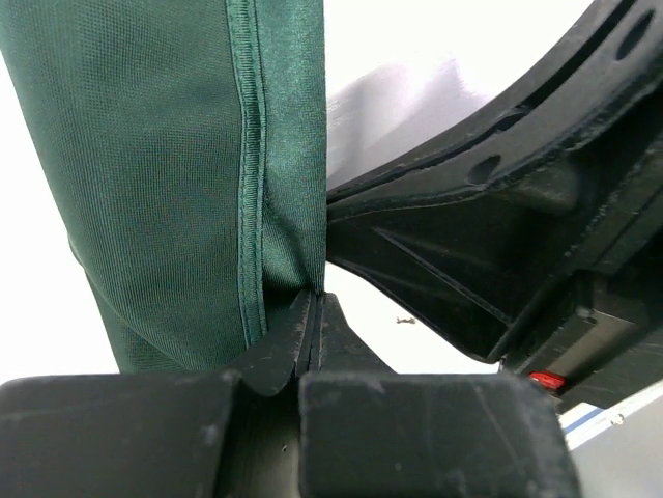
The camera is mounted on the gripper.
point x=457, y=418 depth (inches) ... 1.2
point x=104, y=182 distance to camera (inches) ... 4.2
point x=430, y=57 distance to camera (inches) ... 5.5
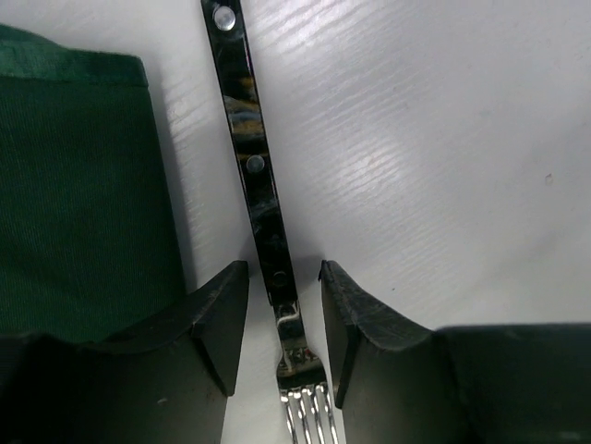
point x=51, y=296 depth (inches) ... 4.6
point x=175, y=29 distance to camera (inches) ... 4.5
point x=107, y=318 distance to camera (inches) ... 4.9
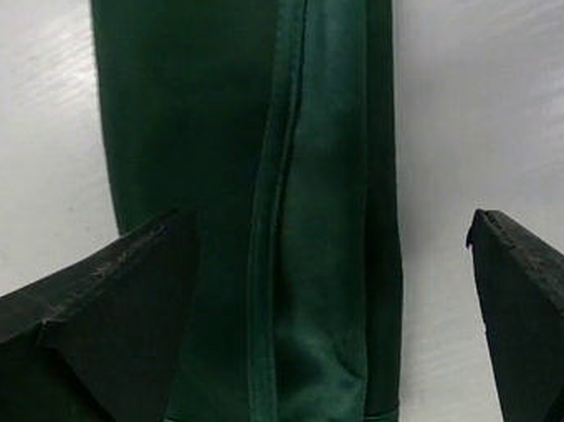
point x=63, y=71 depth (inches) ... 8.0
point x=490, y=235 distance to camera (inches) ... 4.9
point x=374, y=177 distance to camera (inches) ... 7.2
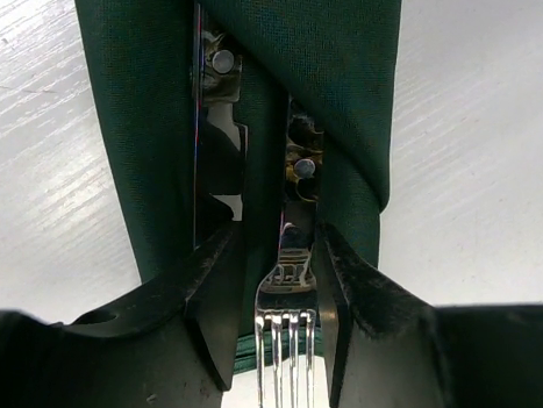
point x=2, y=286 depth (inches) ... 6.3
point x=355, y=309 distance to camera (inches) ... 3.0
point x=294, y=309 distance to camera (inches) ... 5.9
